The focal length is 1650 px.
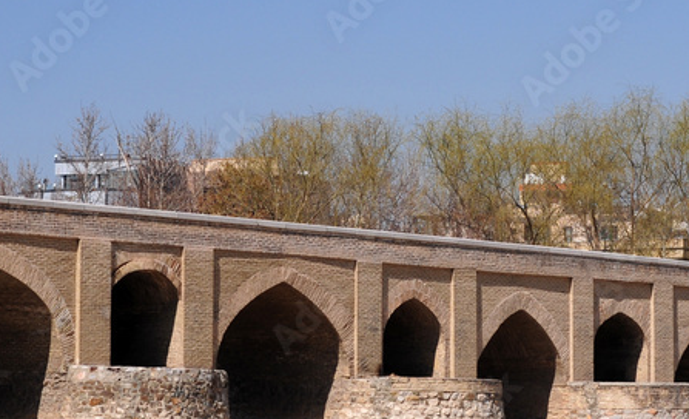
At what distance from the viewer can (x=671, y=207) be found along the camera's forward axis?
45637 mm

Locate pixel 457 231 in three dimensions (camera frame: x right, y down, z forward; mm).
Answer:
(3035, 605, 44414)

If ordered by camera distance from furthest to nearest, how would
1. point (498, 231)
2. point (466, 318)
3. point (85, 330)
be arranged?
1. point (498, 231)
2. point (466, 318)
3. point (85, 330)

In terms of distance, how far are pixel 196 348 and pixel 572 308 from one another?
301 inches

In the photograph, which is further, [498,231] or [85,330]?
[498,231]

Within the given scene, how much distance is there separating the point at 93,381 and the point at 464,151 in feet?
78.0

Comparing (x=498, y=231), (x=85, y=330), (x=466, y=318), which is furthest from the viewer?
(x=498, y=231)

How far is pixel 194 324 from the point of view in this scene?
2367 cm

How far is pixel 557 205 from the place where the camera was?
146 feet

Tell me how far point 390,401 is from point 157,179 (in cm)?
2236

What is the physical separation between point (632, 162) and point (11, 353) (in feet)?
85.9

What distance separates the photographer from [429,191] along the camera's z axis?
148 feet

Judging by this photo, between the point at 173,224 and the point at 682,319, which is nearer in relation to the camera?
the point at 173,224

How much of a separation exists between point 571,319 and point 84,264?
9.40 metres

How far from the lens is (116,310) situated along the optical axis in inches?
989

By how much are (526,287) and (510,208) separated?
1655 cm

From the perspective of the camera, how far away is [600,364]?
99.8 ft

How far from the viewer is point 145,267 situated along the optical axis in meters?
23.4

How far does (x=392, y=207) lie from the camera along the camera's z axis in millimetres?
44430

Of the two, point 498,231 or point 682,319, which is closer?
point 682,319

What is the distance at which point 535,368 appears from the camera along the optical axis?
28.5 metres

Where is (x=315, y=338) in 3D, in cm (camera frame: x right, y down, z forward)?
(-45, 199, 2563)

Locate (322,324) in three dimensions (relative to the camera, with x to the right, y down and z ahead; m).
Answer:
(-0.32, 1.76, 25.35)
